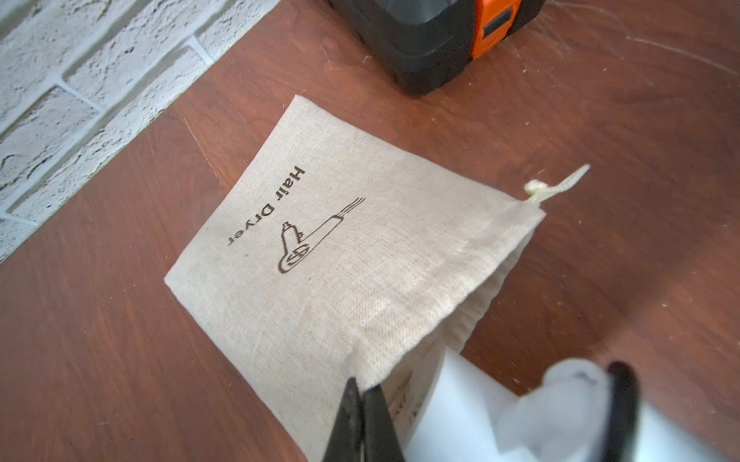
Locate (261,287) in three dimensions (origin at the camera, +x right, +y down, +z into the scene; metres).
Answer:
(-0.081, 0.037, 0.204)

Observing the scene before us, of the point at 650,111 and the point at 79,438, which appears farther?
the point at 79,438

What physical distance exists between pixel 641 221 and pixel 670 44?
0.14 meters

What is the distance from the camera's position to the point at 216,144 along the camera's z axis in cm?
29.2

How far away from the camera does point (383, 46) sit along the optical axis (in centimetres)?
21.0

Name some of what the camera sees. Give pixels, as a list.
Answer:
- beige cloth bag [341,280]

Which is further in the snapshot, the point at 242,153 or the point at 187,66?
the point at 187,66

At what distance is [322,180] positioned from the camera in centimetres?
23.3

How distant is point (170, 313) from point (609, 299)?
35.7 centimetres

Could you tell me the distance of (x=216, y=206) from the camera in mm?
268

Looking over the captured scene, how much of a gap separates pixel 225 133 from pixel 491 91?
0.904 ft

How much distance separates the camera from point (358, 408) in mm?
77

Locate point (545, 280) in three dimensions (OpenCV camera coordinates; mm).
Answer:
(124, 28, 178)

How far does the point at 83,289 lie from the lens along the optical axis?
11.37 inches

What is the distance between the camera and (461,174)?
21.0 centimetres

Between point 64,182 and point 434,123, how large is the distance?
0.48 m

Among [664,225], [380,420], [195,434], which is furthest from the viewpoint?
[195,434]

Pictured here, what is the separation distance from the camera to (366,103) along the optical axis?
0.25 m
